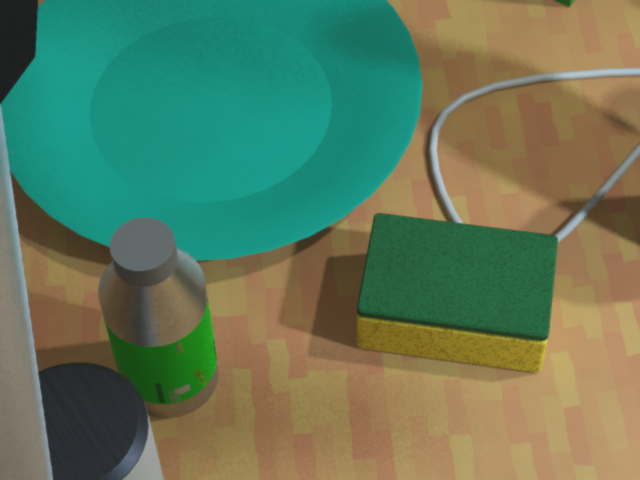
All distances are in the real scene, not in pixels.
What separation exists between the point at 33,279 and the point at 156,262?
165 mm

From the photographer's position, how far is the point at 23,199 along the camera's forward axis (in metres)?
0.829

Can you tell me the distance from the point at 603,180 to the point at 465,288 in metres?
0.136

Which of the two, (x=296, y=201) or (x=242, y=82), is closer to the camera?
(x=296, y=201)

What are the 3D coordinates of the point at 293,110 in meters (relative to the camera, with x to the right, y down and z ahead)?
(-0.016, -0.077, 0.858)

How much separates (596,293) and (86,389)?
0.303 metres

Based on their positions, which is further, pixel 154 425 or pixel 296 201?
pixel 296 201

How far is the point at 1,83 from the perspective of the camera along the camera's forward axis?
0.206 m

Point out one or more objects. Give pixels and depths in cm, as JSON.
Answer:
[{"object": "sponge", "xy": [457, 292], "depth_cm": 74.1}, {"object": "bottle", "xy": [159, 319], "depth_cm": 67.5}]

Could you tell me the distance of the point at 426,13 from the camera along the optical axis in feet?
2.975

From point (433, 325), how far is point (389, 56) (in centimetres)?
20.0

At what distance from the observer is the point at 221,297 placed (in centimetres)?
78.8

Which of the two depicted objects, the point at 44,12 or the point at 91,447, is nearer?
the point at 91,447

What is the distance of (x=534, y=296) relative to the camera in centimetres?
73.8

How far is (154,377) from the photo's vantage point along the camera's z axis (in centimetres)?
71.1

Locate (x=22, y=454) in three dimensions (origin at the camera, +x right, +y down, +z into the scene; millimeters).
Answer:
(-70, 50, 339)

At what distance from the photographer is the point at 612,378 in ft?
2.472

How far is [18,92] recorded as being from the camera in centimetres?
85.1
